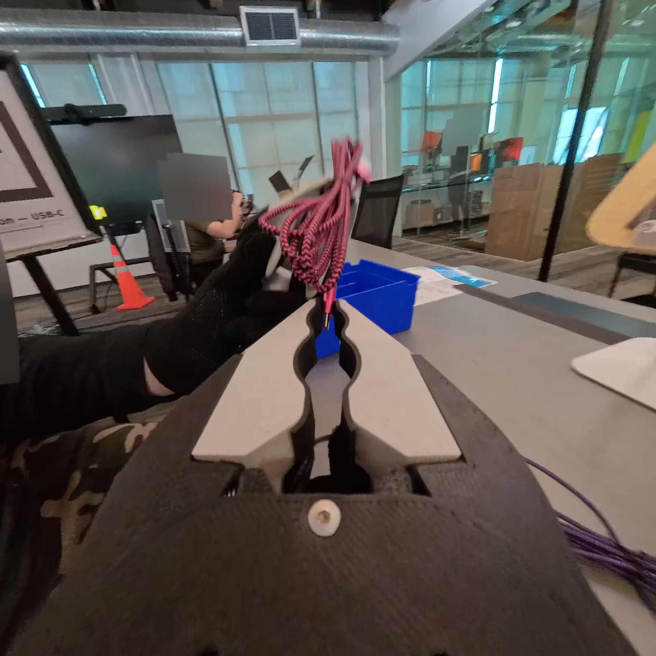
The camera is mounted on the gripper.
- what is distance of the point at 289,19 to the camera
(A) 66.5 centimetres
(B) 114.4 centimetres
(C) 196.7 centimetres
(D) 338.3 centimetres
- (D)
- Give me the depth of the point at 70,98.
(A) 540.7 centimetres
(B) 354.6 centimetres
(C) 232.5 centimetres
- (B)
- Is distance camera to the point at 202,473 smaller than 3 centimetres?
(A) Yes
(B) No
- (B)
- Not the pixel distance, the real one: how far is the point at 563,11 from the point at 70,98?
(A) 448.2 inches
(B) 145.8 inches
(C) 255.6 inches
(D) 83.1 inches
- (C)
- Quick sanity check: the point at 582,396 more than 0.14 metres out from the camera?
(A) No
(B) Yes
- (B)
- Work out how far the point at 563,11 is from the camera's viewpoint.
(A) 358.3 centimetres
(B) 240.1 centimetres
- (A)
